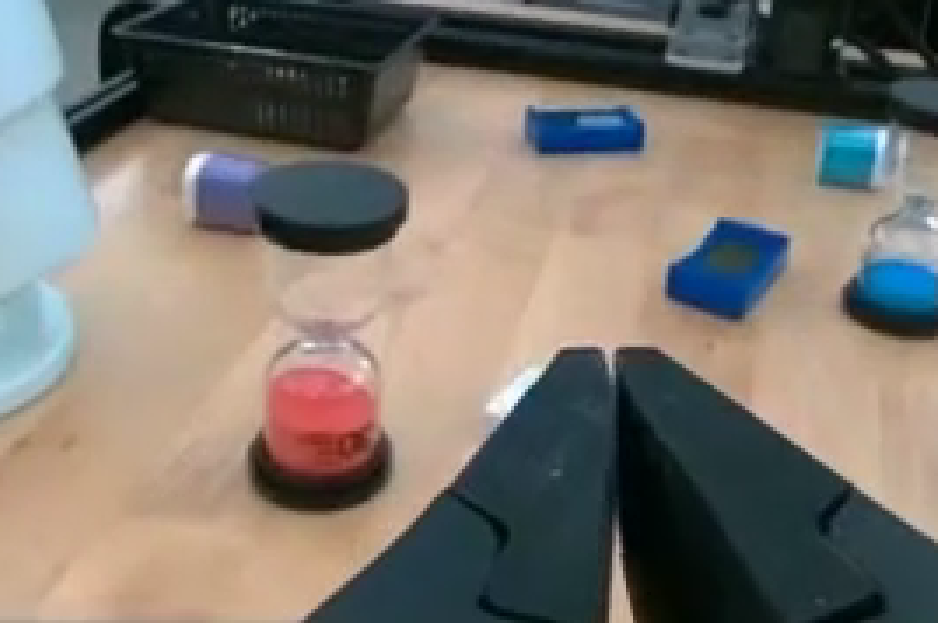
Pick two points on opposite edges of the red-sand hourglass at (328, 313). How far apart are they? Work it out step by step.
Real span ~ 10.6 cm
Edges: (326, 509), (331, 162)
Span in the image = sqrt((331 - 326)**2 + (509 - 162)**2) = 347 px
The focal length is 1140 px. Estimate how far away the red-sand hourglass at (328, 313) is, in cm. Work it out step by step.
Distance from the camera = focal length * real span / span in the image = 1140 * 10.6 / 347 = 34.8 cm
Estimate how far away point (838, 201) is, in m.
0.590
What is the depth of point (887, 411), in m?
0.413
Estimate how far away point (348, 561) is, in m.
0.325
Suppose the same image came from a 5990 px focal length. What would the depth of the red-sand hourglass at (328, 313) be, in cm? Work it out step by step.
Distance from the camera = focal length * real span / span in the image = 5990 * 10.6 / 347 = 183.0 cm
